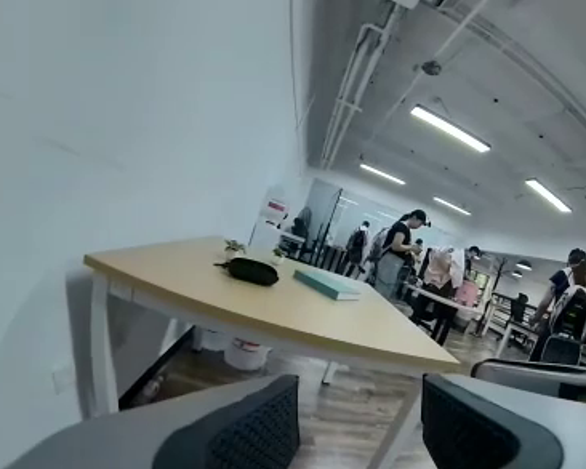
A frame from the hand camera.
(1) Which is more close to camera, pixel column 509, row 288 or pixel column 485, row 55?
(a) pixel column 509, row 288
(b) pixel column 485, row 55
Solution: b
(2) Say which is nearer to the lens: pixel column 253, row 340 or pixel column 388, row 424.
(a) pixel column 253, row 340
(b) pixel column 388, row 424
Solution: a
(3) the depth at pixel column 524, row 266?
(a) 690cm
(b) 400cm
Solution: b
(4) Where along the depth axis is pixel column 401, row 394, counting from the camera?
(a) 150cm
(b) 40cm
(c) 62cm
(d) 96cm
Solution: a
